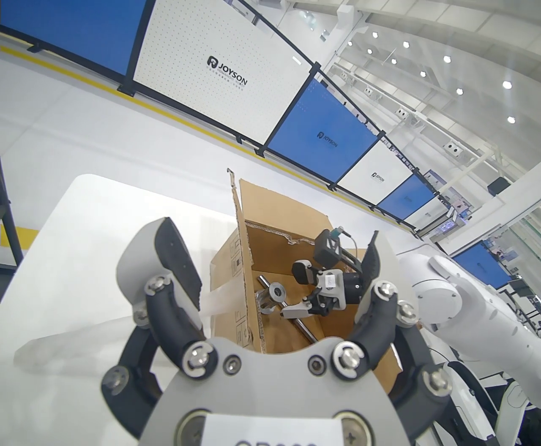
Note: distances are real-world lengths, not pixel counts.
A straight line from the point at x=184, y=124 to the point at x=367, y=140 would be 2.25 m long.
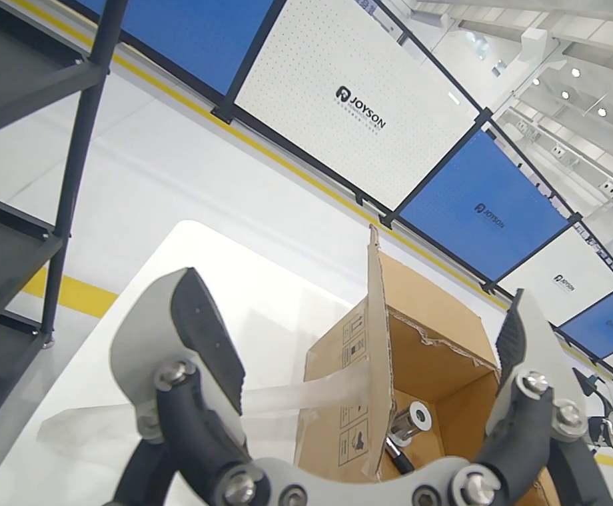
A straight line from the point at x=159, y=135 to the point at x=257, y=153 would be 0.63 m long.
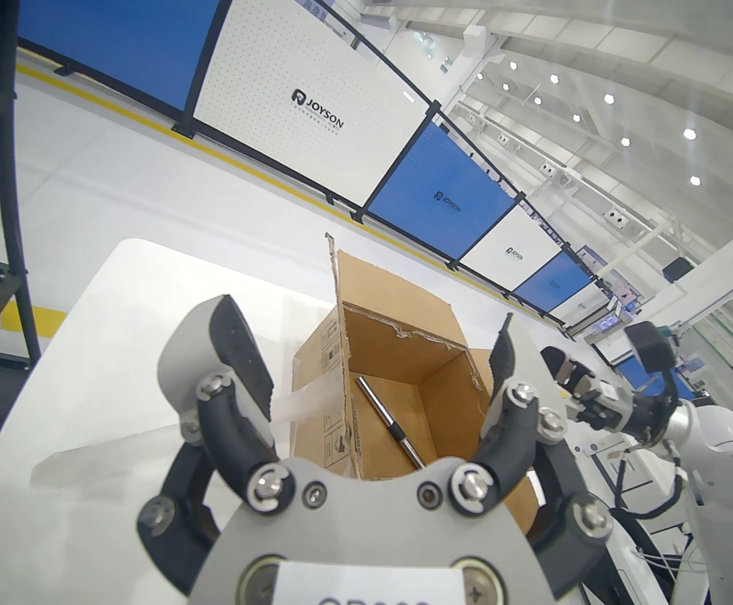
A straight line from the point at x=418, y=49 to the point at x=357, y=196 would be 4.67 m long.
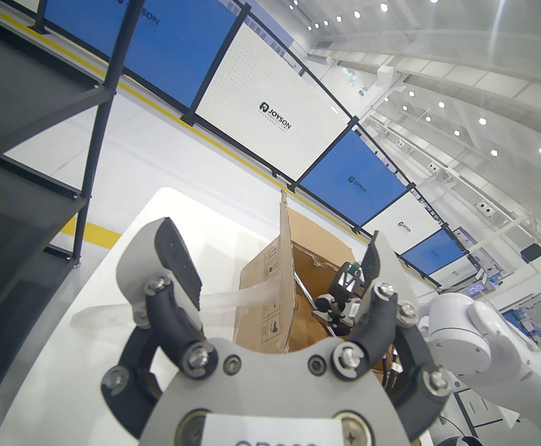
A straight line from the point at x=182, y=15 to the point at x=274, y=58 would be 0.84 m long.
